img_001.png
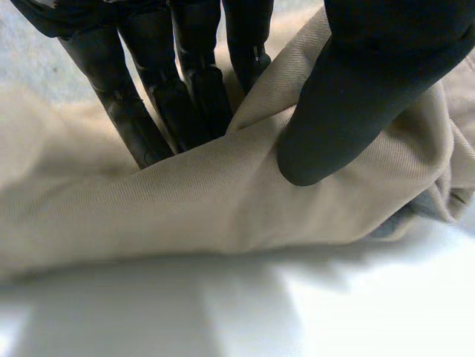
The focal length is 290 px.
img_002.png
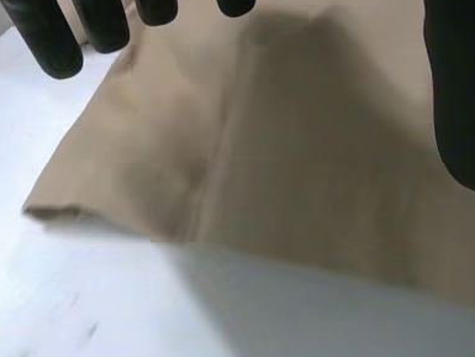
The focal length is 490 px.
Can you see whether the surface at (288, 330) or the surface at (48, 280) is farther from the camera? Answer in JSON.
{"result": "surface at (48, 280)"}
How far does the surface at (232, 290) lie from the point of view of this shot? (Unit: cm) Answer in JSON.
{"result_cm": 18.4}
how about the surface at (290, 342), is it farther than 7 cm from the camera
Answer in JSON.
{"result": true}
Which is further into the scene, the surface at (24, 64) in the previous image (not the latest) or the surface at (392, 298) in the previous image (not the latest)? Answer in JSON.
{"result": "surface at (24, 64) in the previous image (not the latest)"}
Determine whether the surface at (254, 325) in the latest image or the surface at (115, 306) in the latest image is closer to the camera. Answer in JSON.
{"result": "surface at (254, 325) in the latest image"}
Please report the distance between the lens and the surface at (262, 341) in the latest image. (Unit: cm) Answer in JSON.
{"result_cm": 16.7}
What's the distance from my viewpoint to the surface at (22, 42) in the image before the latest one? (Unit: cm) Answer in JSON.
{"result_cm": 50.1}
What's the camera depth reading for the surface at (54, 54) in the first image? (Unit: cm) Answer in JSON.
{"result_cm": 52.0}
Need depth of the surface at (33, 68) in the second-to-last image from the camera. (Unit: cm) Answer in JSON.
{"result_cm": 51.8}
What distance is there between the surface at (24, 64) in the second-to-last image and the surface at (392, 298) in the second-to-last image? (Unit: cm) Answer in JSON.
{"result_cm": 67.0}
